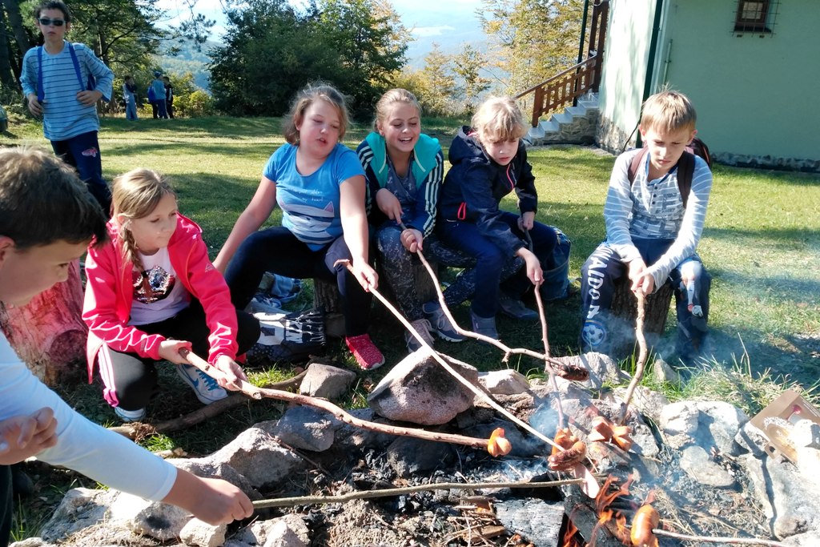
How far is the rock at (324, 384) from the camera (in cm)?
296.1
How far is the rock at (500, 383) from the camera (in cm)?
267.4
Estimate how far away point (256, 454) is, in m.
2.35
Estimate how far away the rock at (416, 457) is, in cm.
235.4
